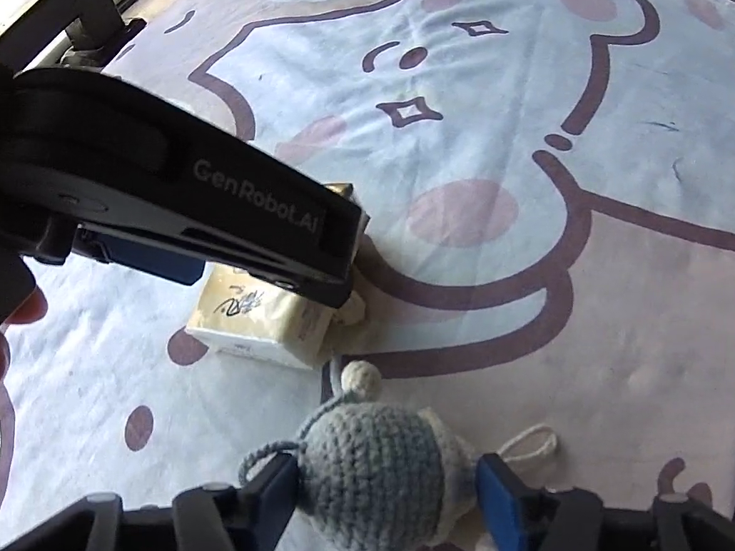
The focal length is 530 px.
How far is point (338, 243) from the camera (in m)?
0.124
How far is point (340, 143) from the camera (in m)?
0.271
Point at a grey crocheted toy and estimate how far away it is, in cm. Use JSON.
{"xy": [386, 475], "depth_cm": 12.4}
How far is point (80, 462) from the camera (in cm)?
21.1
